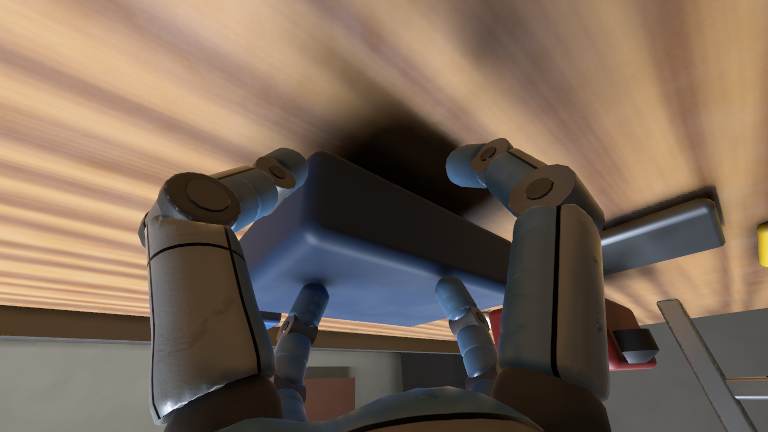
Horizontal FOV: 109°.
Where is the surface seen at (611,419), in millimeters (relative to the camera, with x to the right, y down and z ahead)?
(2134, 1909, 2602)

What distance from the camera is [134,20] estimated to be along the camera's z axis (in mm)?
106

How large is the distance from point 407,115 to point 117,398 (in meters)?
3.34

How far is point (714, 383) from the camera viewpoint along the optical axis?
0.22 meters

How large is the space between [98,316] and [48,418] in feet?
9.04

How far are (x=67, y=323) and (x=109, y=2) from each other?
56.8 cm

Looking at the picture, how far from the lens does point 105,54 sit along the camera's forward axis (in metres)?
0.12

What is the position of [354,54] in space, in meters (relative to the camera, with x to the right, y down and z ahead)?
(-0.013, -0.070, 0.120)

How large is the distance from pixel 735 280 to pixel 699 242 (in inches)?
14.26

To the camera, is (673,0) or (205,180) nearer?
(205,180)

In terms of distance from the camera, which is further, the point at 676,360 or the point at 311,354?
the point at 311,354

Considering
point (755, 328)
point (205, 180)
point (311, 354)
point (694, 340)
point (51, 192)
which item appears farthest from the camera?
point (311, 354)

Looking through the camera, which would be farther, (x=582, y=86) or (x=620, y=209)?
(x=620, y=209)

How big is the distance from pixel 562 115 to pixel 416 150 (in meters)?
0.08

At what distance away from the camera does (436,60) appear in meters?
0.12

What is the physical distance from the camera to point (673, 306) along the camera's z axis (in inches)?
9.64

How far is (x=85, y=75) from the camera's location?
12.3 centimetres

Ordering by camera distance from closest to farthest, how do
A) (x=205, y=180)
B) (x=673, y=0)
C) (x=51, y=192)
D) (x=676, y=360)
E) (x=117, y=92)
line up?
(x=205, y=180)
(x=673, y=0)
(x=117, y=92)
(x=51, y=192)
(x=676, y=360)

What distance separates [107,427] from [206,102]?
3.29 m

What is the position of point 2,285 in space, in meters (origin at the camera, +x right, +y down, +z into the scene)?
(-0.459, 0.084, 0.334)

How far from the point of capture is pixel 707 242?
0.26 metres

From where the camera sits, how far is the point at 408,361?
11.831ft

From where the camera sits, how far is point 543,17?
0.11 meters
